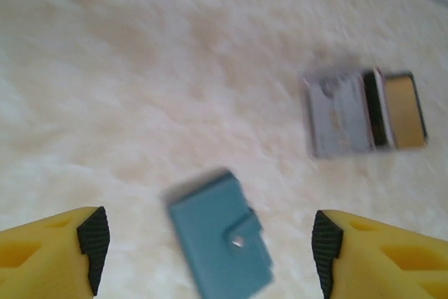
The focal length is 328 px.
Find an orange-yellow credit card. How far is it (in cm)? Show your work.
Pixel: (403, 111)
Opposite edges: (396, 75), (412, 148)
Size in the image = sqrt((412 - 396)**2 + (148 - 75)**2) = 75 px
Actual size ~ 8.9 cm
Depth = focal length * actual size / size in the image = 328 * 8.9 / 75 = 38.9 cm
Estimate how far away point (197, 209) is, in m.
0.29
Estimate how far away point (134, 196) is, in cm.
28.6
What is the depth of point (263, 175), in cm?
35.1
